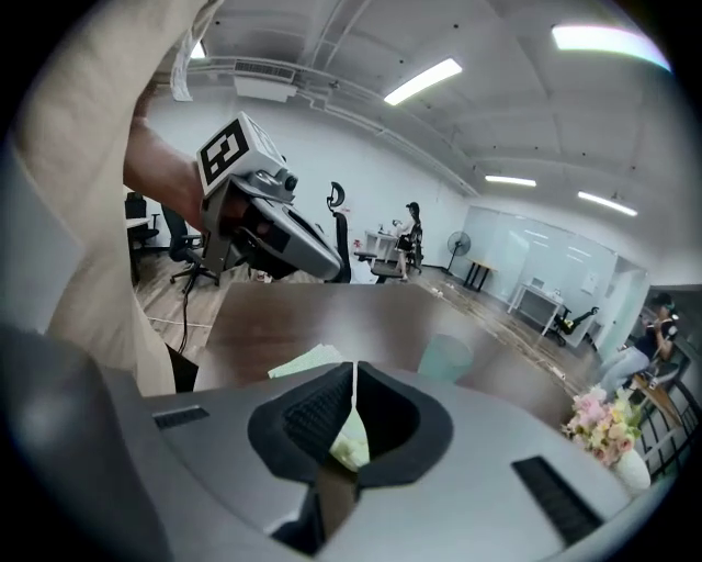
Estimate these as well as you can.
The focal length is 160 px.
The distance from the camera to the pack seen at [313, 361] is 0.248m.
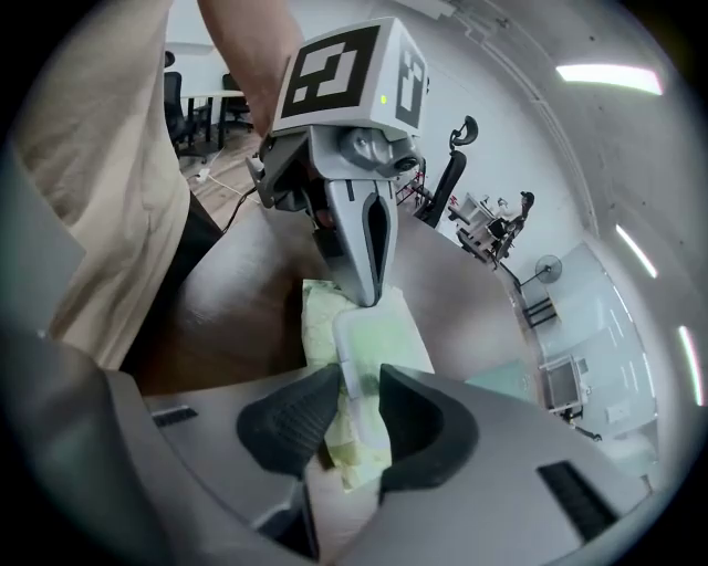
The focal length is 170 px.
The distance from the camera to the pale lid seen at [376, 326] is 0.132m.
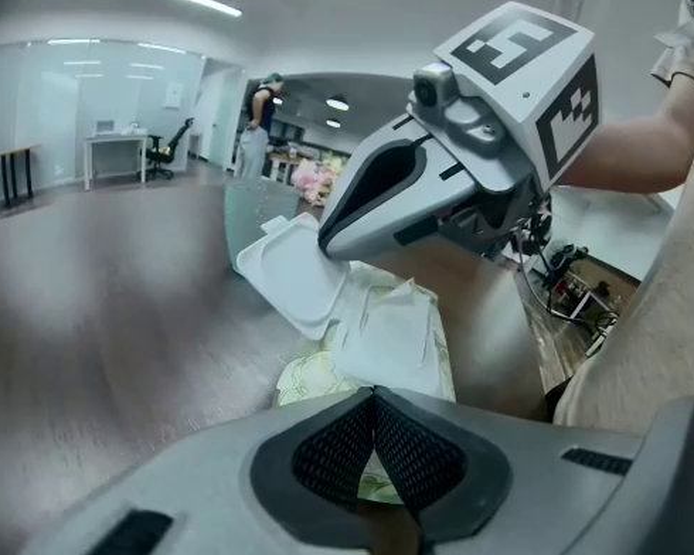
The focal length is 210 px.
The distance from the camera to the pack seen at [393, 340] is 0.120m.
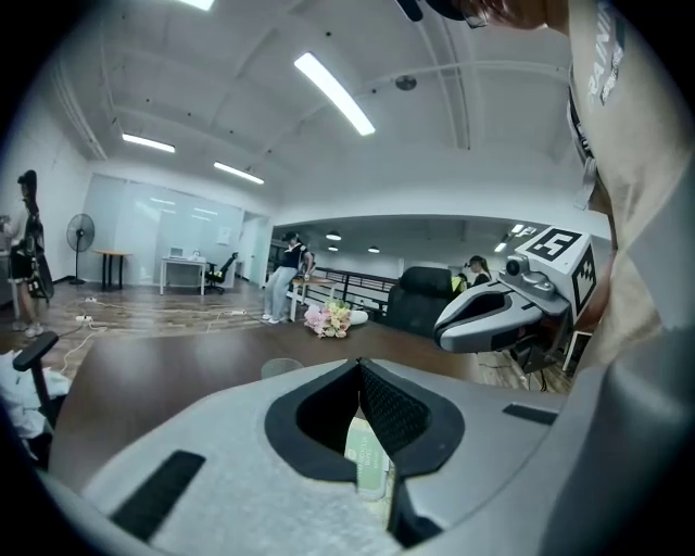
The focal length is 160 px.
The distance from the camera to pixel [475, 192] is 1.919m.
